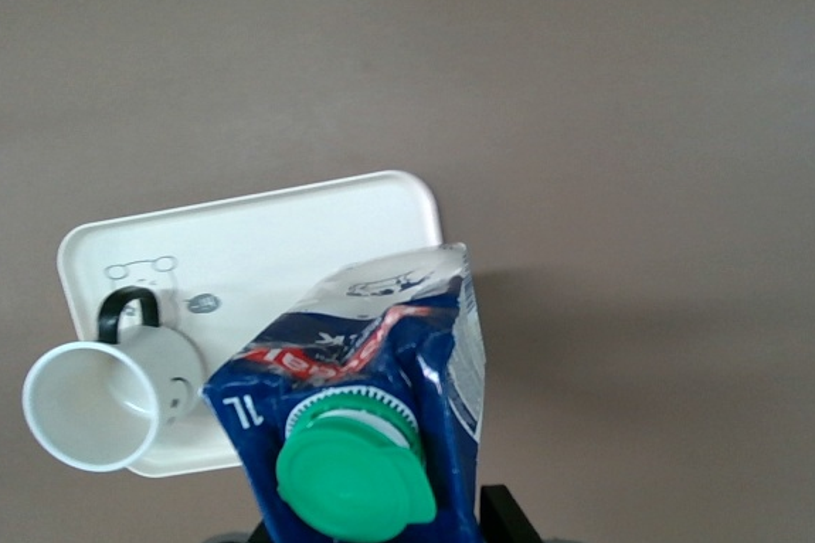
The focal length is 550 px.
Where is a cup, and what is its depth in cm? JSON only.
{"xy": [99, 399], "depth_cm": 44.7}
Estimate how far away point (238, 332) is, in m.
0.459
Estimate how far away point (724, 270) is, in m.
0.444
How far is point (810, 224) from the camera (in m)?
0.437
